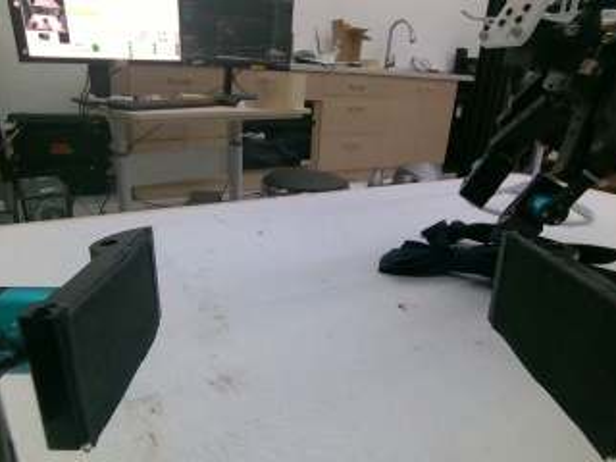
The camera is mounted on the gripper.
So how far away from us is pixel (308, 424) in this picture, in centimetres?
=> ~17.1 centimetres
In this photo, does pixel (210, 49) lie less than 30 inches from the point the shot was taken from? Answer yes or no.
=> no
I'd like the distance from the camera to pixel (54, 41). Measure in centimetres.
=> ~135.2 centimetres
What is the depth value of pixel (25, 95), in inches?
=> ~95.5 inches
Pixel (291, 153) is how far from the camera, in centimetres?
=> ~290.1 centimetres
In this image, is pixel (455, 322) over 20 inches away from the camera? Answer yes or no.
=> no
